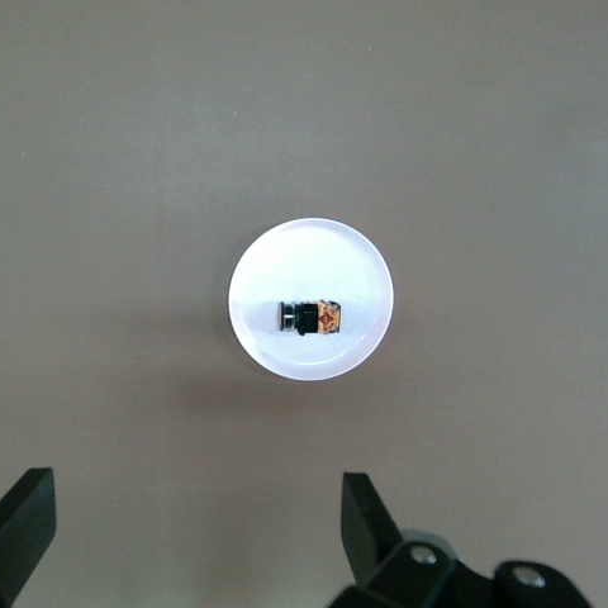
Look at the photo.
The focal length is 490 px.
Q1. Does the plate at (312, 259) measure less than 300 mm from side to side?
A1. yep

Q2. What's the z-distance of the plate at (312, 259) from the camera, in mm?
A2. 559

